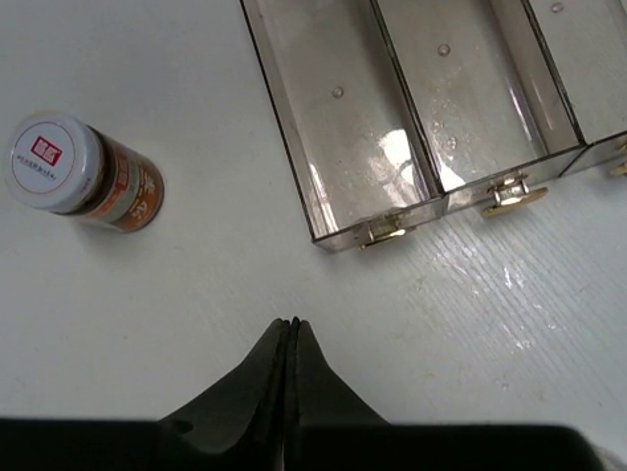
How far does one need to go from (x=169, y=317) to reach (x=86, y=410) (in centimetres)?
9.8

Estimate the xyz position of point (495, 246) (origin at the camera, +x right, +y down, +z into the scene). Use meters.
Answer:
(0.121, 0.007, 0.345)

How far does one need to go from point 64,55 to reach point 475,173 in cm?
34.6

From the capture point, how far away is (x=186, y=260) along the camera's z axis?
389mm

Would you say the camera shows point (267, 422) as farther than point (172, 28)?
No

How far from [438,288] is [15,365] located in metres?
0.34

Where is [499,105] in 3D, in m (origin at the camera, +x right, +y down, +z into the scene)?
(0.126, -0.088, 0.358)

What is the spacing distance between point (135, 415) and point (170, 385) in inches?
1.44

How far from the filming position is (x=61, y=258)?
41.2 centimetres

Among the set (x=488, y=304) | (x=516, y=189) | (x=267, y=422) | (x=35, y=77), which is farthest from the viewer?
(x=35, y=77)

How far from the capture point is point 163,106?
0.41m

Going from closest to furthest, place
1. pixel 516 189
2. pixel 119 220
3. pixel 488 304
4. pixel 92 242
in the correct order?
pixel 516 189 → pixel 488 304 → pixel 119 220 → pixel 92 242

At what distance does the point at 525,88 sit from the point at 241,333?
25.8 centimetres

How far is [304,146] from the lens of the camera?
383 mm

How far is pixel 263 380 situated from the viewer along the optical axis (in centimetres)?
9.6

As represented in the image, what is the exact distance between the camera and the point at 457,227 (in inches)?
13.85

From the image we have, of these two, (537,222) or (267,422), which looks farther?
(537,222)

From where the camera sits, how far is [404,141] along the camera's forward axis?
368 mm

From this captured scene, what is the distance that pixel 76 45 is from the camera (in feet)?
1.44

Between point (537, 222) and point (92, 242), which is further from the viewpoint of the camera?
point (92, 242)

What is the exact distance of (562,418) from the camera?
31.9cm

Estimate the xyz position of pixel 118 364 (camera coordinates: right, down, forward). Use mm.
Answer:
(-149, 98, 388)

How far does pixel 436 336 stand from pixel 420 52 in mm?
199
